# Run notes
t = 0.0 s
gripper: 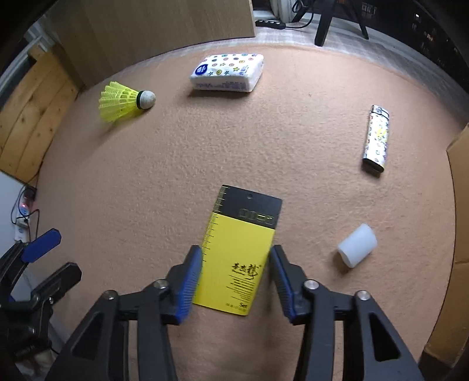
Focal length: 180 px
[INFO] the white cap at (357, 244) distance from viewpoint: 10.1 centimeters
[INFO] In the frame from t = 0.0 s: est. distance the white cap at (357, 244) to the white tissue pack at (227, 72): 19.9 centimeters
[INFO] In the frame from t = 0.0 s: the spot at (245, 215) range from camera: 13.6 centimeters
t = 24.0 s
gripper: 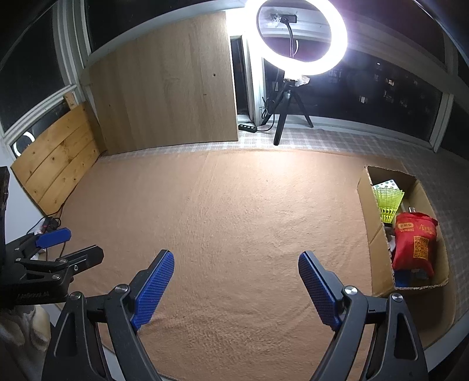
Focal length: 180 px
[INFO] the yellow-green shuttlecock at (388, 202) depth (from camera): 25.9 centimeters
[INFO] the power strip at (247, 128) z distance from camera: 59.8 centimeters
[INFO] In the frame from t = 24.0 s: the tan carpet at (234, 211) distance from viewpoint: 36.8 centimeters
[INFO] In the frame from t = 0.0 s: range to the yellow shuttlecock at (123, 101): 18.5 centimeters
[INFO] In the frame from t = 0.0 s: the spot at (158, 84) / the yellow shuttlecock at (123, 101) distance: 6.9 centimeters
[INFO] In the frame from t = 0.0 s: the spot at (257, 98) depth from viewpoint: 16.9 centimeters
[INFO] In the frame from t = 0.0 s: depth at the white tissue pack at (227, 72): 15.6 centimeters
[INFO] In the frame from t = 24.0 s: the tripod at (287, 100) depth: 46.8 centimeters
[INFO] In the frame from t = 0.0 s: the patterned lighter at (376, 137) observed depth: 12.0 centimeters
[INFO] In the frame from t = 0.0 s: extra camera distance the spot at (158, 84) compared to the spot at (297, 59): 4.2 centimeters
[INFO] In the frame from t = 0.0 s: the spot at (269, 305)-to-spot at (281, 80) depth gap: 5.5 centimeters
